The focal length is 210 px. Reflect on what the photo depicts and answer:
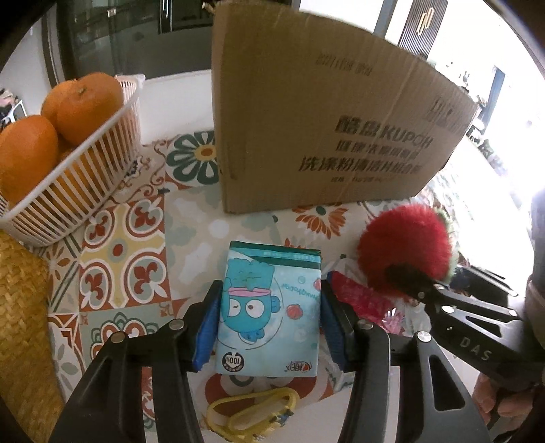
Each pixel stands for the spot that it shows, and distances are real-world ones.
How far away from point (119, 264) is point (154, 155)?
0.130 meters

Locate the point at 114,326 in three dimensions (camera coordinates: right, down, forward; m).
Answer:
(-0.117, 0.071, 0.113)

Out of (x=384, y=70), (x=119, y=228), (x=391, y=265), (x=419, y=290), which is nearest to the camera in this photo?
(x=384, y=70)

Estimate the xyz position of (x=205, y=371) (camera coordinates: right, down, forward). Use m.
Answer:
(-0.043, 0.093, 0.112)

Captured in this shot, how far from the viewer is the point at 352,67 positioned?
0.073 m

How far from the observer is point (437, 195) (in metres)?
0.243

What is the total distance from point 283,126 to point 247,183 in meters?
0.049

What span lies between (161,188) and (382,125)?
0.632ft

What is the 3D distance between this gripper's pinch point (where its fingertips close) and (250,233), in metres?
0.052

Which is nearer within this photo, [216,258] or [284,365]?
[284,365]

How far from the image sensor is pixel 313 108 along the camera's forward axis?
95mm

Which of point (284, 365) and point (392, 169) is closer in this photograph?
point (284, 365)

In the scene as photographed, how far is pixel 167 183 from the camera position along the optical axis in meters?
0.183

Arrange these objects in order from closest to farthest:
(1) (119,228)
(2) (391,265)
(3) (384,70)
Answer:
(3) (384,70) → (2) (391,265) → (1) (119,228)

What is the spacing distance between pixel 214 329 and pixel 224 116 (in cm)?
10.3

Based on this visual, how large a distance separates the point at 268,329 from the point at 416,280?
99 mm

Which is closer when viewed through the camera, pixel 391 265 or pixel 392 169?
pixel 391 265

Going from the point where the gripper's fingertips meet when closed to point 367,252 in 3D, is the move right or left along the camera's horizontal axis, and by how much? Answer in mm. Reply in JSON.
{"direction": "right", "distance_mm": 72}

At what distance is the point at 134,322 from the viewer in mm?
119

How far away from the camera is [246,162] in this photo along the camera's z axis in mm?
121

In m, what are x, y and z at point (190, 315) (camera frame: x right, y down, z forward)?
(-0.035, 0.037, 0.082)

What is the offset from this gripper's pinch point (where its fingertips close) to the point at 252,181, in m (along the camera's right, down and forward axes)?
(-0.011, -0.069, 0.007)

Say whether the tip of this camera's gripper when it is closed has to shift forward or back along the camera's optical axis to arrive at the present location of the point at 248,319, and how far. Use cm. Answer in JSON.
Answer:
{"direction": "back", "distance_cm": 3.6}

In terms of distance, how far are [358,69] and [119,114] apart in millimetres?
180

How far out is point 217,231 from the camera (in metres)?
0.165

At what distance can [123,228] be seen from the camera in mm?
154

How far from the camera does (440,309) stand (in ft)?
0.261
